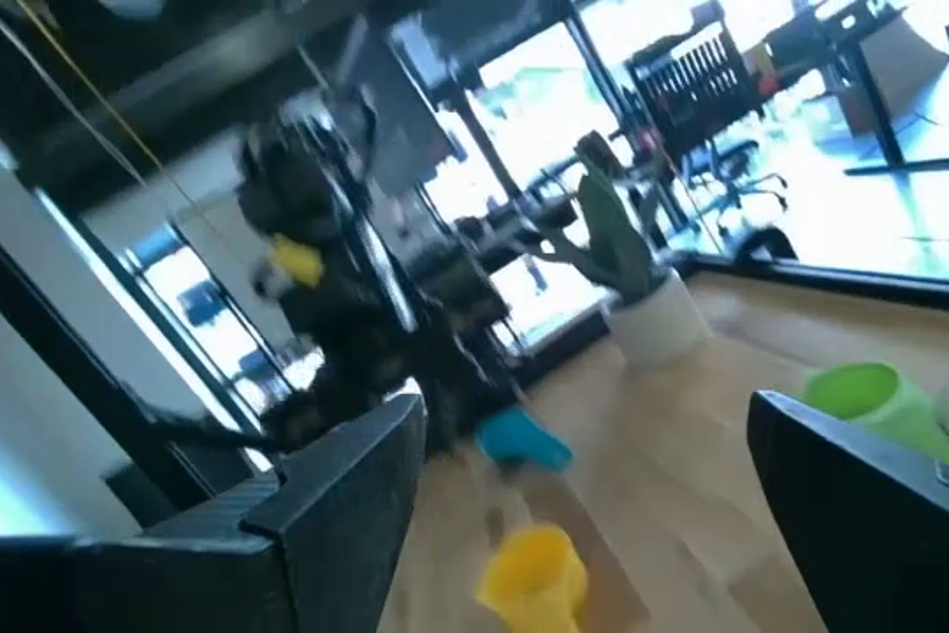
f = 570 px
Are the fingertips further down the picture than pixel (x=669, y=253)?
Yes.
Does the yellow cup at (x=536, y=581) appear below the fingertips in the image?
Yes.
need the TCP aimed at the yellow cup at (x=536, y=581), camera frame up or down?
Down, in its own frame.
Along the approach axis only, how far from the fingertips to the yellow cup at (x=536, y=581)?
About 20.9 centimeters along the axis.
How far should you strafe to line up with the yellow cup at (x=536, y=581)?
Around 1.2 centimeters to the left.
